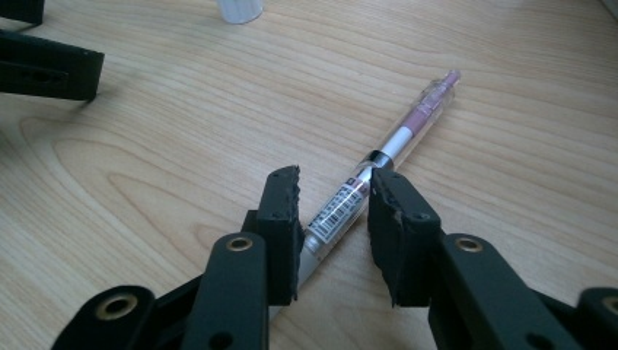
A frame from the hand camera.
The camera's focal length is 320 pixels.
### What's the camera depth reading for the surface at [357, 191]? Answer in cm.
9.7 cm

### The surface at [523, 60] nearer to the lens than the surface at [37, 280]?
No

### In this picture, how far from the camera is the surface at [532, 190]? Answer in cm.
11.5 cm

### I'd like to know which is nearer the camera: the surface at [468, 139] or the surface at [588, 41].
The surface at [468, 139]

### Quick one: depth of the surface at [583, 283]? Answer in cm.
9.8 cm

